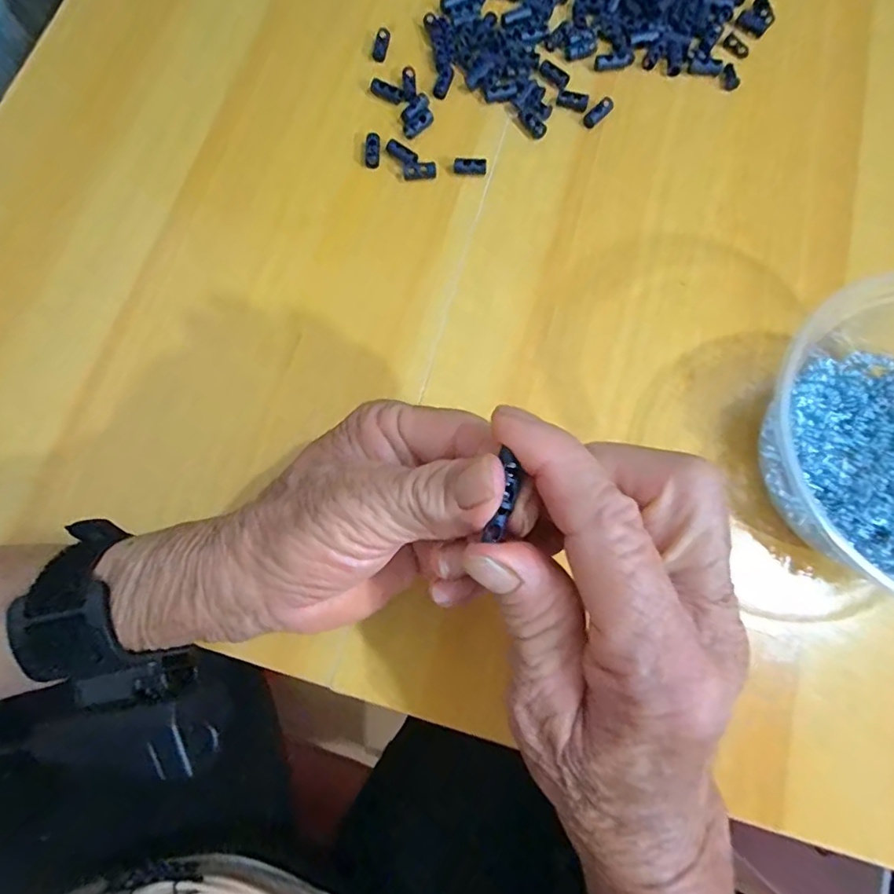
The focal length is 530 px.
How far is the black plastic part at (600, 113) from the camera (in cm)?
30.5
